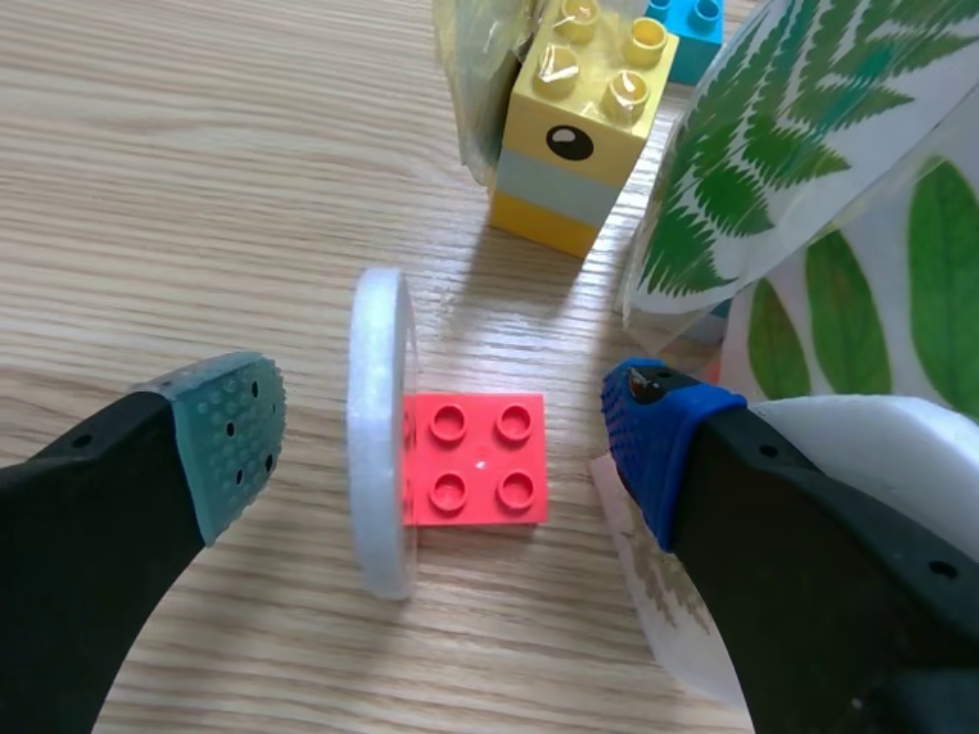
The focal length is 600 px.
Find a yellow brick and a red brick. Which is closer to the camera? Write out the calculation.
Yellow brick: pixel (589, 138), depth ≈ 13.4 cm
Red brick: pixel (476, 461), depth ≈ 15.5 cm
Depths: 13.4 < 15.5
Answer: yellow brick
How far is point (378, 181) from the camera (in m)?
0.189
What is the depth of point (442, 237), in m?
0.186
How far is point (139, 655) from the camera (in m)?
0.145
